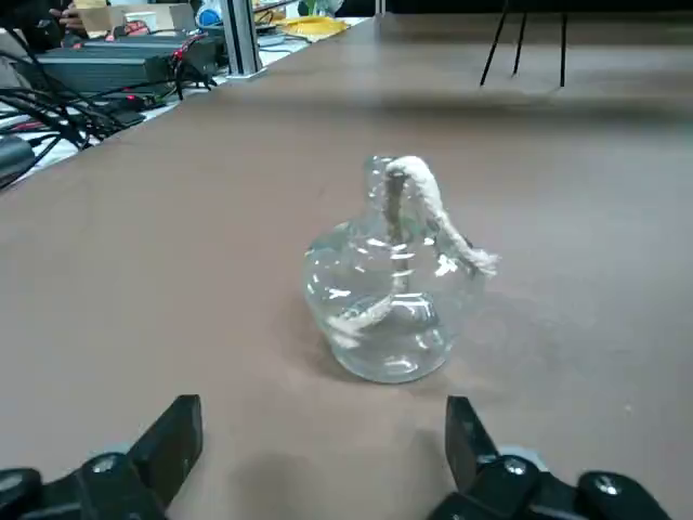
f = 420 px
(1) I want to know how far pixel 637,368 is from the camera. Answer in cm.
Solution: ~18.9 centimeters
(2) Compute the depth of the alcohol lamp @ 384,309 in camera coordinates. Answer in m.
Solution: ~0.166 meters
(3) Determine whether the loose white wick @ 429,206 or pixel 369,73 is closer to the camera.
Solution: the loose white wick @ 429,206
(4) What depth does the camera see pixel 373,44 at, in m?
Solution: ~0.999 meters
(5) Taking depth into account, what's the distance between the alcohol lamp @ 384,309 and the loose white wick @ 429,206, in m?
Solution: ~0.044 meters
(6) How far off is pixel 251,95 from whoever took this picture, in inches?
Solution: ~24.7 inches
